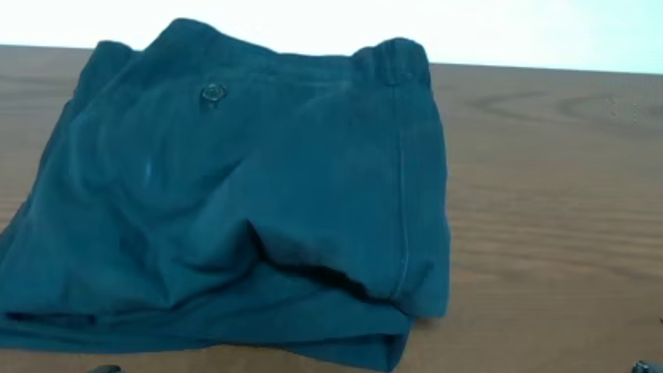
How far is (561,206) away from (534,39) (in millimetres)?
281

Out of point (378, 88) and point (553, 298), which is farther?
point (378, 88)

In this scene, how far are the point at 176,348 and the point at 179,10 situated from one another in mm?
416

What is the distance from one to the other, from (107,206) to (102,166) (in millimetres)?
25

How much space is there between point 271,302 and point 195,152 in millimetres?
94

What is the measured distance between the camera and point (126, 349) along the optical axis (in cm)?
28.1

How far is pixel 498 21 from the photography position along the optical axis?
58.4cm

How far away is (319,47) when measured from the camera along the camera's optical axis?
60.4 centimetres

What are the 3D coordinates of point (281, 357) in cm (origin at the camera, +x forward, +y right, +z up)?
(28.2, -2.7, -9.3)

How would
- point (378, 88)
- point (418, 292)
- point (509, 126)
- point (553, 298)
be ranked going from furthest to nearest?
1. point (509, 126)
2. point (378, 88)
3. point (553, 298)
4. point (418, 292)

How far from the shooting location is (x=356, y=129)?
30.5 cm

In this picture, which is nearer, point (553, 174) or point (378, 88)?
point (378, 88)

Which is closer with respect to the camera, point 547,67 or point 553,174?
point 553,174

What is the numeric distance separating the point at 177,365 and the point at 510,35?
50.7 cm

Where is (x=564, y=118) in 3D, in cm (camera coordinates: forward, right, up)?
(51.5, 24.0, 7.0)

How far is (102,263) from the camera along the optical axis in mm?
266

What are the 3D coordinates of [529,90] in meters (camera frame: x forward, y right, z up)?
(0.565, 0.222, 0.108)

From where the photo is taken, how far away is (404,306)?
0.832 feet

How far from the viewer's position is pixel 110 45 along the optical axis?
40.8cm

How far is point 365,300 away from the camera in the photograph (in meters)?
0.262

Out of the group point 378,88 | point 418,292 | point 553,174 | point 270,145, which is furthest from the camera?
point 553,174

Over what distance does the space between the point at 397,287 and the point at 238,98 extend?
0.158 metres

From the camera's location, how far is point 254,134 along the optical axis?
299 millimetres
